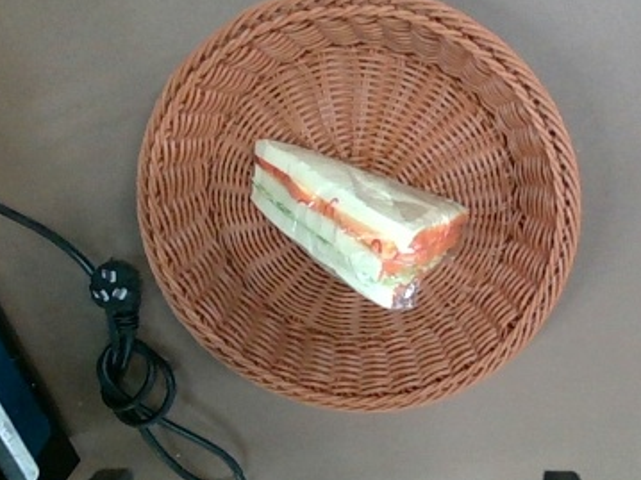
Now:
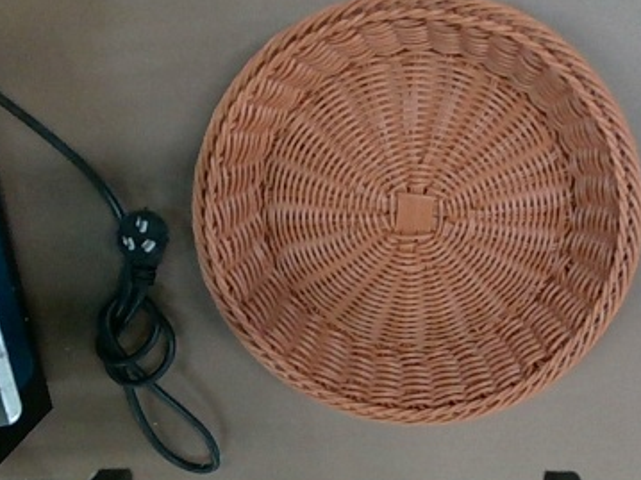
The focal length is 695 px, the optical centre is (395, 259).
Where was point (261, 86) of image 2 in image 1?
[175, 121]
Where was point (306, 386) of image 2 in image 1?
[296, 393]
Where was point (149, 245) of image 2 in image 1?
[120, 293]
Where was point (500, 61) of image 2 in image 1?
[399, 40]
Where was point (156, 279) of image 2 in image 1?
[140, 322]
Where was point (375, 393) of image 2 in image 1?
[365, 385]
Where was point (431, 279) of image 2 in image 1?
hidden
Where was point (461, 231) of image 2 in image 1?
hidden
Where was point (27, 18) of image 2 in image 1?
out of view
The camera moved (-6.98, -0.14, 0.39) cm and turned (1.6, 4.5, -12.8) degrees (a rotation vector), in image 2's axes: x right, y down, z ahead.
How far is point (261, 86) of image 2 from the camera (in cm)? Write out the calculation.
Match in image 1: (175, 121)
Lens distortion: small
Without the rotation = (175, 121) rotated by (-1.6, -4.5, 12.8) degrees = (150, 85)
Shift in x = 150 - 261 = -111 px
Pixels from centre = 150 - 395 = -245 px
Depth = (focal length * move right - pixels from centre * move ahead) / shift = (695 * (-6.98) - (-245) * 0.39) / (-111) = (-4851.1 - (-95.55)) / (-111) = -4755.55 / (-111) = 42.8 cm
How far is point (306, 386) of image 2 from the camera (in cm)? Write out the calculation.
Match in image 1: (296, 393)
Lens distortion: small
Without the rotation = (296, 393) rotated by (-1.6, -4.5, 12.8) degrees = (209, 383)
Shift in x = 209 - 306 = -97 px
Pixels from centre = 209 - 395 = -186 px
Depth = (focal length * move right - pixels from centre * move ahead) / shift = (695 * (-6.98) - (-186) * 0.39) / (-97) = (-4851.1 - (-72.54)) / (-97) = -4778.56 / (-97) = 49.3 cm
